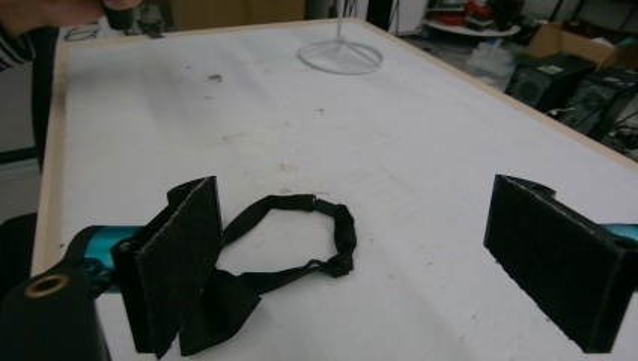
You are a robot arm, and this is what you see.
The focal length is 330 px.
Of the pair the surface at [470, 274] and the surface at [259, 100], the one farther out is the surface at [259, 100].
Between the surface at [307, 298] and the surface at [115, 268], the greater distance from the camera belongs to the surface at [307, 298].
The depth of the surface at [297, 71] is 46.9 cm.
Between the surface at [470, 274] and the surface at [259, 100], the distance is 29.5 cm.
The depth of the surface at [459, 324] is 20.2 cm.
